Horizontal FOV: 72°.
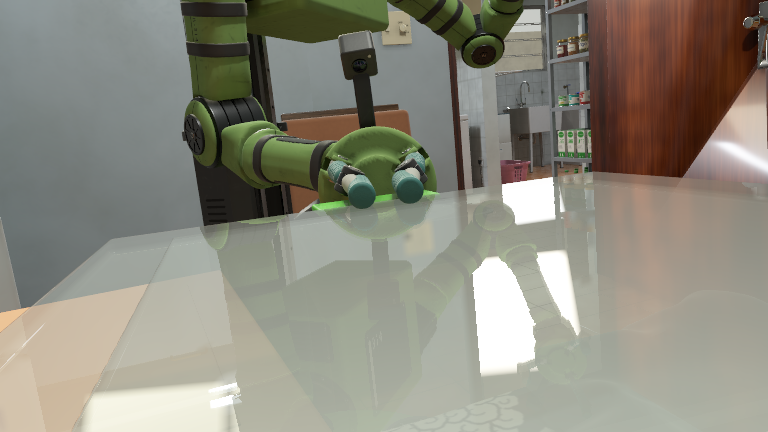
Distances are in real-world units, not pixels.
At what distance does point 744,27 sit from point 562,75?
6.331 m

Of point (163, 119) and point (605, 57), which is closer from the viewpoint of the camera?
point (163, 119)

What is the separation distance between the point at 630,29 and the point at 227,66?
2.084 metres

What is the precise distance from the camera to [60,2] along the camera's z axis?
5.279 ft

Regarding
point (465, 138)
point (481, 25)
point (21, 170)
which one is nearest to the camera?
point (481, 25)

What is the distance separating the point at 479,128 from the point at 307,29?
15.964 feet

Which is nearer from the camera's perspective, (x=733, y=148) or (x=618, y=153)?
(x=733, y=148)

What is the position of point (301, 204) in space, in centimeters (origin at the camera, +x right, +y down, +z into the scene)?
(-27.5, -3.8, 177.3)

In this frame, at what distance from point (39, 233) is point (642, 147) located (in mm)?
2274

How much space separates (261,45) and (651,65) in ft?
6.005

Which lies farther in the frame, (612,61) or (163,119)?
(612,61)

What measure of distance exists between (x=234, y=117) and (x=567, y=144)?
356.4 cm

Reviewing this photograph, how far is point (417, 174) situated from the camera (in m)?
0.295

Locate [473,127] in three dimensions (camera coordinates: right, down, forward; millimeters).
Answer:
(945, -934, 5607)

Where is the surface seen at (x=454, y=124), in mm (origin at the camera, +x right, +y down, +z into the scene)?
(284, -369, 2142)

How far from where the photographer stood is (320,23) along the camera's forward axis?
765 millimetres

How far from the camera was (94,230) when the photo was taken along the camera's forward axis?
1723 mm

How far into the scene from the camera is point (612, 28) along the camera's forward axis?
2.314m

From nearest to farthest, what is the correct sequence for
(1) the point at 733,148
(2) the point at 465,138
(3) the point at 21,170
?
1. (3) the point at 21,170
2. (1) the point at 733,148
3. (2) the point at 465,138

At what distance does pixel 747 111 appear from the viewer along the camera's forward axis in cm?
177.1

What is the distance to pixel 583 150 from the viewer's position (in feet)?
12.051

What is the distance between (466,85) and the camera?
5.610 metres

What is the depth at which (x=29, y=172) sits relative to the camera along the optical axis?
5.372 ft
